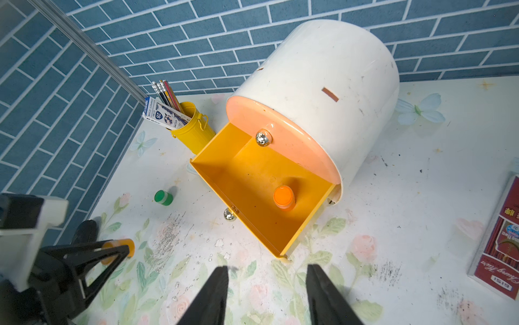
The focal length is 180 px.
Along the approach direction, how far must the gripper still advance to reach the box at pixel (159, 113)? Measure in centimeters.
Only counting the approach direction, the box at pixel (159, 113) is forward of the fingertip plane by 37.5 cm.
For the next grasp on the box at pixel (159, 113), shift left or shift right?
To center on the box at pixel (159, 113), the arm must translate left.
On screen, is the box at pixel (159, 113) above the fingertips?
Yes.
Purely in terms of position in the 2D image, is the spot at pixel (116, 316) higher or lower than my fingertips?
In the 2D image, the spot at pixel (116, 316) appears lower than the fingertips.
